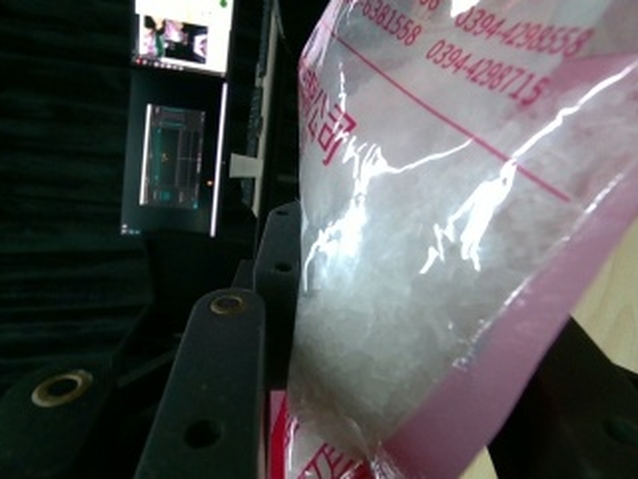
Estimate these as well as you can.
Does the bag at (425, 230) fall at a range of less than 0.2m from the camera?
Yes.
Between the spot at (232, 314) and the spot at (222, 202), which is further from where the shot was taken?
The spot at (222, 202).
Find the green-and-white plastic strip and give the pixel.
Not in view.
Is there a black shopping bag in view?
No.
